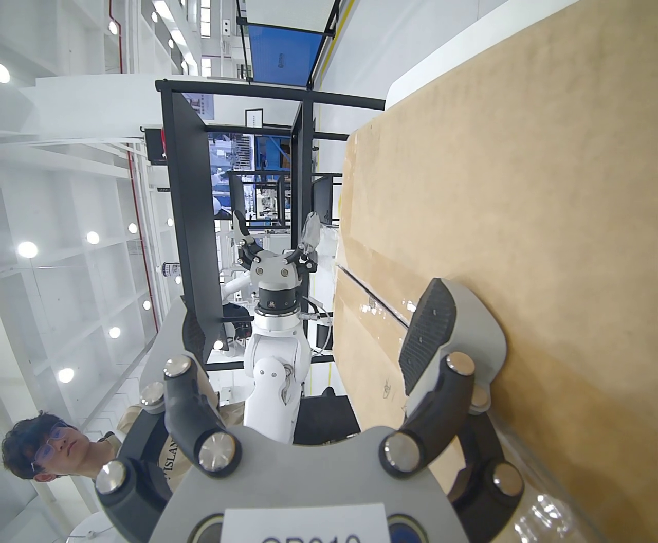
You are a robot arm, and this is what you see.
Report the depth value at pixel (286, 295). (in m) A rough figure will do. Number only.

0.37

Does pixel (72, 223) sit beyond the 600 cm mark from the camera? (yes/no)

no

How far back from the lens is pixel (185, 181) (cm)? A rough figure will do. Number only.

65

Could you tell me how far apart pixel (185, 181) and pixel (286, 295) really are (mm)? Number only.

499

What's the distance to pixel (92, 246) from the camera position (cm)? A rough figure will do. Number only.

393

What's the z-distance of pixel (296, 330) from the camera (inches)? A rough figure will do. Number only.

15

